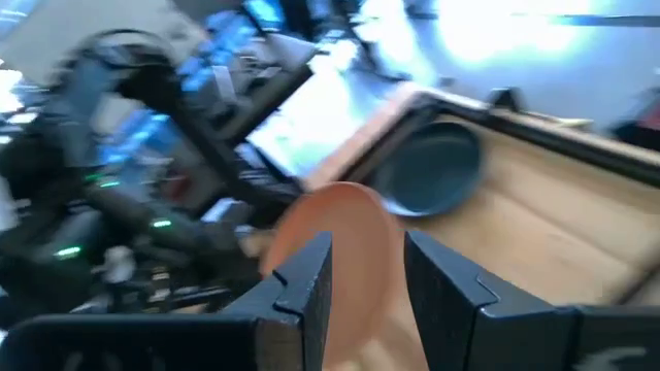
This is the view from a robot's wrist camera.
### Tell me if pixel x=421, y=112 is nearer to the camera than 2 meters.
Yes.

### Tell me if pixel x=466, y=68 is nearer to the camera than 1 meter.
No.

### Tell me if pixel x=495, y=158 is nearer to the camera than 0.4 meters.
No.

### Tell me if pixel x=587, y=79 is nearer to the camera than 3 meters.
Yes.

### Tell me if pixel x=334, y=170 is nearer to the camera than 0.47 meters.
No.

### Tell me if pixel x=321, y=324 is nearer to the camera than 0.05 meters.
No.

